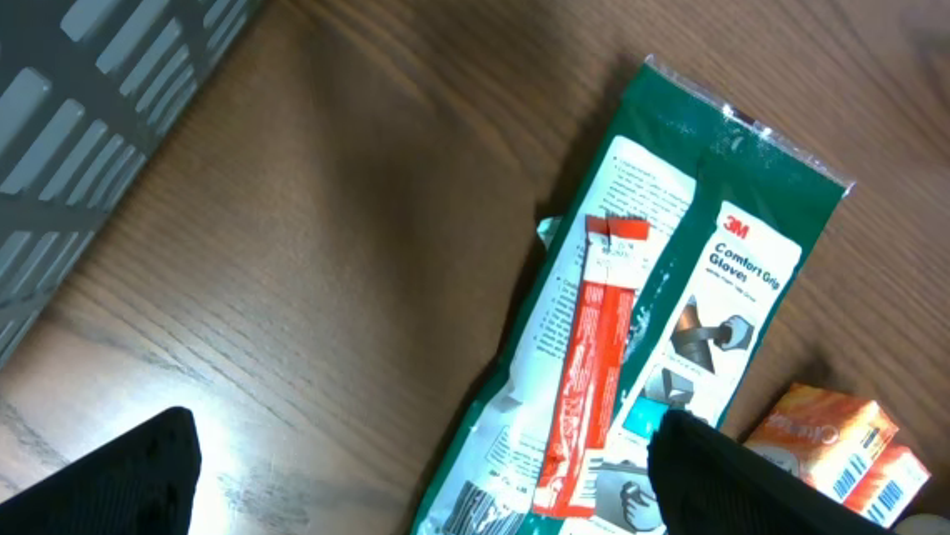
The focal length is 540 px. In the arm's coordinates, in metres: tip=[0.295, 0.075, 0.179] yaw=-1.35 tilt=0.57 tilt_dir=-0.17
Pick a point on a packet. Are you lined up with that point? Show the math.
Packet: at (885, 490)
Where the gripper would land: (330, 336)
Error right in the picture ≈ 0.289 m
Error up in the picture ≈ -0.078 m
Picture right, in the arm's axes = (cos(yaw), sin(yaw)) = (cos(-1.35), sin(-1.35)) = (0.219, -0.976)
Picture up, in the arm's axes = (-sin(yaw), cos(yaw)) = (0.976, 0.219)
Move = error right * picture right + error up * picture up = 0.289 * (0.219, -0.976) + (-0.078) * (0.976, 0.219) = (-0.013, -0.299) m
Target = tip + move = (0.295, 0.075) + (-0.013, -0.299) = (0.282, -0.224) m
Distance to move = sqrt((-0.013)^2 + (-0.299)^2) = 0.299 m
Lined up (within 0.02 m)? 0.299 >= 0.02, so no
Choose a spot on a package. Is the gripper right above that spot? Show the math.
Package: at (695, 172)
Where the gripper would land: (330, 336)
Error right in the picture ≈ 0.178 m
Error up in the picture ≈ 0.087 m
Picture right, in the arm's axes = (cos(yaw), sin(yaw)) = (cos(-1.35), sin(-1.35)) = (0.219, -0.976)
Picture up, in the arm's axes = (-sin(yaw), cos(yaw)) = (0.976, 0.219)
Move = error right * picture right + error up * picture up = 0.178 * (0.219, -0.976) + 0.087 * (0.976, 0.219) = (0.124, -0.155) m
Target = tip + move = (0.295, 0.075) + (0.124, -0.155) = (0.419, -0.080) m
Distance to move = sqrt(0.124^2 + (-0.155)^2) = 0.198 m
Lined up (within 0.02 m)? 0.198 >= 0.02, so no
